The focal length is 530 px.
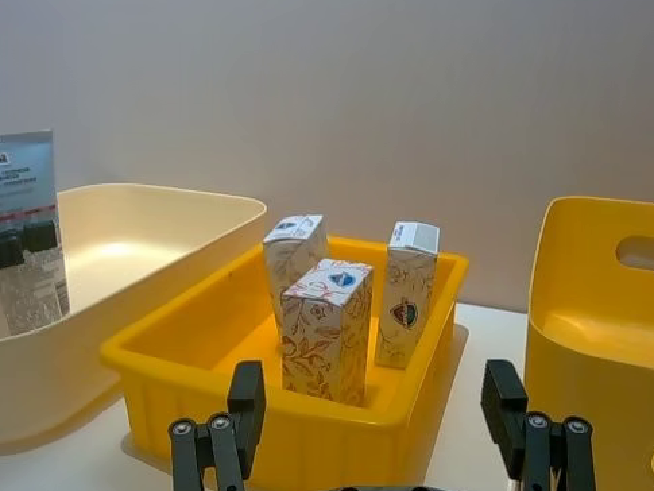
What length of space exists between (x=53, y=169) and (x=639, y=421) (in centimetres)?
39.3

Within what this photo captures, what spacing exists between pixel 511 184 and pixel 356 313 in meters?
0.238

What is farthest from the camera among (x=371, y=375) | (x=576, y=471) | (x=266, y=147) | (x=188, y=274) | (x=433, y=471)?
(x=266, y=147)

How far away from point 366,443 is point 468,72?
0.339 metres

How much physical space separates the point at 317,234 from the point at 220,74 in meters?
0.243

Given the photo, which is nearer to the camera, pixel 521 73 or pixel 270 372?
pixel 270 372

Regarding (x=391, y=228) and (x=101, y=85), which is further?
(x=101, y=85)

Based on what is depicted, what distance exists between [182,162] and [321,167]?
171 millimetres

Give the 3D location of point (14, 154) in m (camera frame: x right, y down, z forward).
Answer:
(-0.209, -0.061, 0.361)

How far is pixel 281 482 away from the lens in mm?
283

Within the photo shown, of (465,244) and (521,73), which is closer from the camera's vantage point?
(521,73)

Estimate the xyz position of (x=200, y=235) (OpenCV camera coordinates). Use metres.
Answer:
(-0.145, -0.011, 0.613)

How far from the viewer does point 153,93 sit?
59.2 cm

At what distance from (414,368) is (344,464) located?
0.203 feet

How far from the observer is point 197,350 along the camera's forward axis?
0.381m

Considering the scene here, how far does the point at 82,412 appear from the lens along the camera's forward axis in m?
0.355

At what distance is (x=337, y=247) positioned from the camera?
47.8 centimetres

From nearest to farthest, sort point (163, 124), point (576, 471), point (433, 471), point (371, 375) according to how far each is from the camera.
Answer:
1. point (576, 471)
2. point (433, 471)
3. point (371, 375)
4. point (163, 124)

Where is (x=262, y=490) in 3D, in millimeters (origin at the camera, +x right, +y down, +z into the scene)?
(-36, 137, 290)

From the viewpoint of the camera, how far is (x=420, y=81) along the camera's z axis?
478 mm

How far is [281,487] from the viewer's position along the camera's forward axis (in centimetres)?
28.4

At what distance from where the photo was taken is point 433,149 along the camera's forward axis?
49.2cm

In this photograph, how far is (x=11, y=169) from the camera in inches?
14.19
